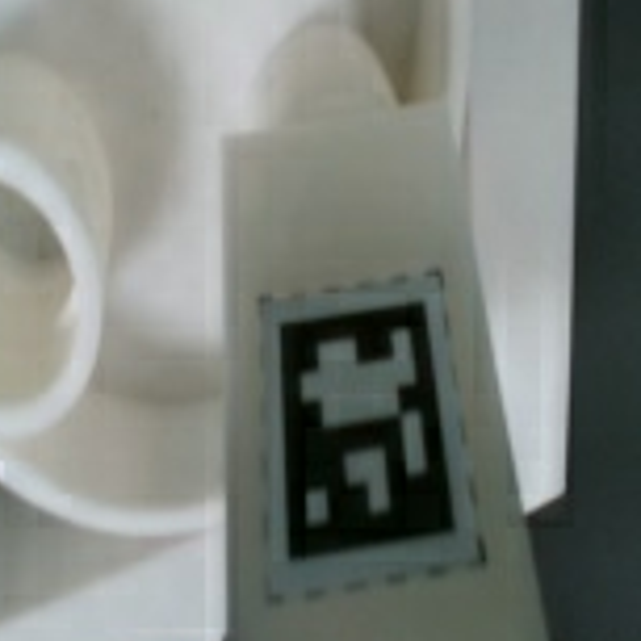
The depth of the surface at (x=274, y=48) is thirteen centimetres.
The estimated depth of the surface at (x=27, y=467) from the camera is twelve centimetres.
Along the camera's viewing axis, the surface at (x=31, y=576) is fourteen centimetres out.
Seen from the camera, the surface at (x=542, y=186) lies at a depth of twelve centimetres.
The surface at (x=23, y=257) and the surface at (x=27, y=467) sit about two centimetres from each other.
